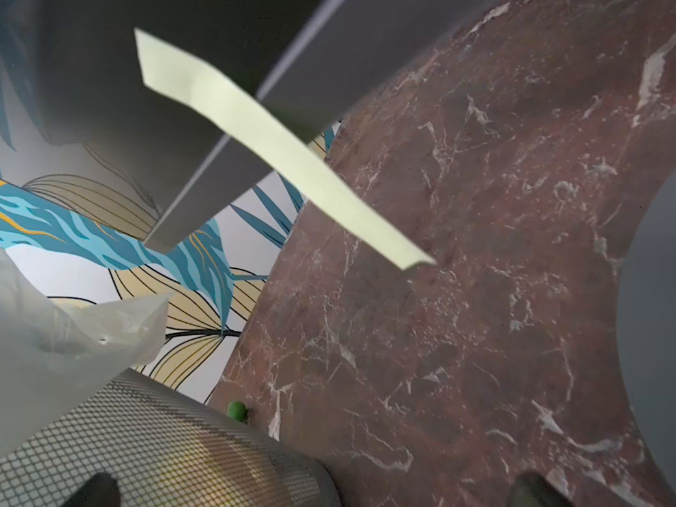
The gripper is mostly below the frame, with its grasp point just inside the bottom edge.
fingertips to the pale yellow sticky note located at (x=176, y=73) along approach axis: 3.5 centimetres
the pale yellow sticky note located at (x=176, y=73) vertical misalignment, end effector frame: 7.6 centimetres up
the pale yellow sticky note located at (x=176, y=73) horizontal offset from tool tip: 3.0 centimetres to the left
